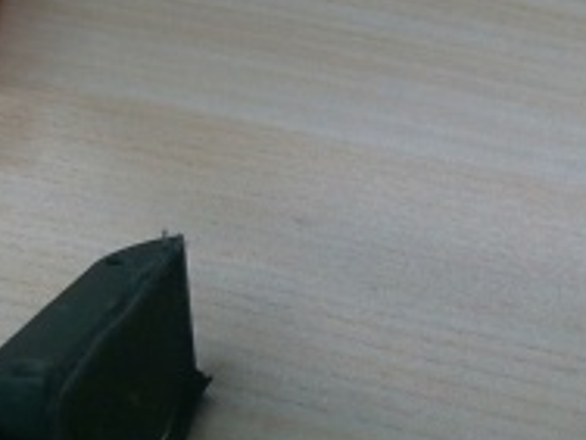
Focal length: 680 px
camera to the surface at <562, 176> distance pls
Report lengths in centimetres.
12
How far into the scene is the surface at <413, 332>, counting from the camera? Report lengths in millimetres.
104
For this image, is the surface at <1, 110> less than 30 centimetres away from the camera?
Yes.
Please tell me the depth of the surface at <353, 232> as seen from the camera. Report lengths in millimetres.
115
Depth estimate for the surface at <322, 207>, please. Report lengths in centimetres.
12
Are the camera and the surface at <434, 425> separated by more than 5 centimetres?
Yes.
